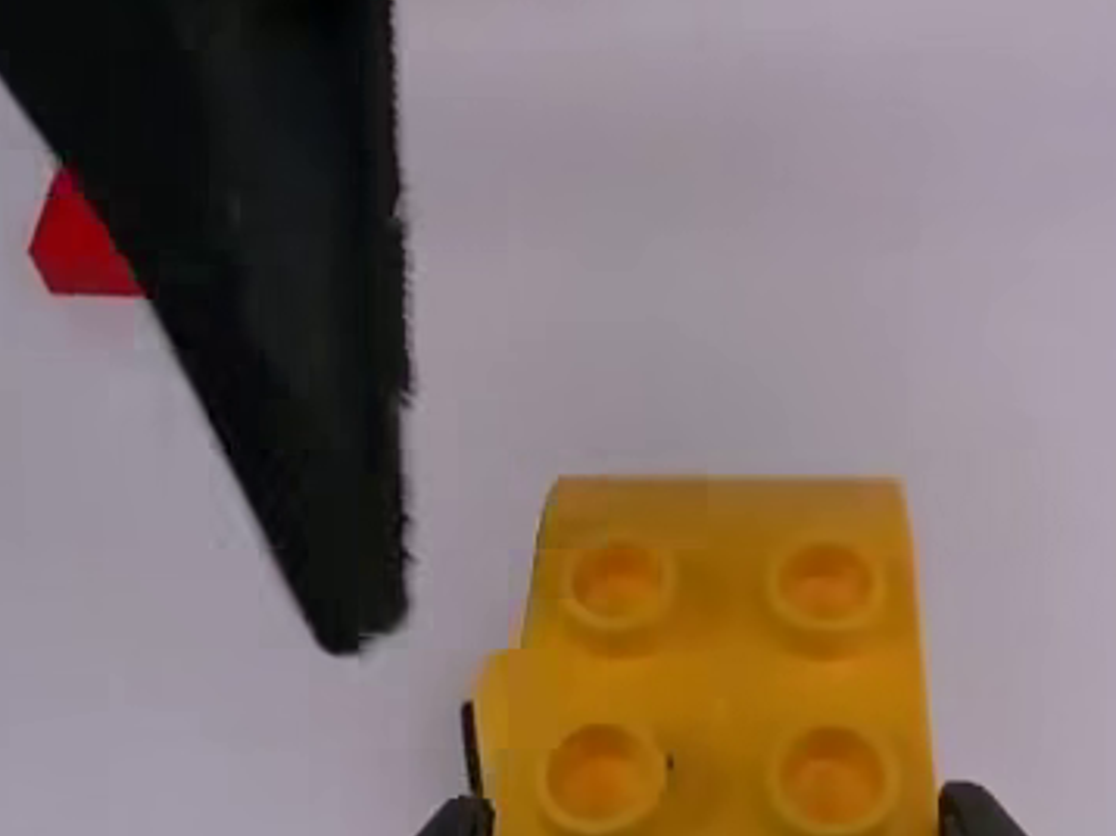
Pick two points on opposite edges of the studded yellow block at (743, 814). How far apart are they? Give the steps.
Actual span ≈ 3.0 cm
Opposite edges: (497, 814), (933, 814)
Span in the image = 933 − 497 = 436 px
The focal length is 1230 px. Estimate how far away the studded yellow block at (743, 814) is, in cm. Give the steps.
Distance = focal length × actual span / span in the image = 1230 × 3.0 / 436 = 8.5 cm
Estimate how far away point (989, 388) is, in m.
0.36
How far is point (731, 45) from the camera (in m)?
0.42
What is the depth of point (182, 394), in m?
0.33
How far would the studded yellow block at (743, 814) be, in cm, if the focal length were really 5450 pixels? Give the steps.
Distance = focal length × actual span / span in the image = 5450 × 3.0 / 436 = 37.5 cm
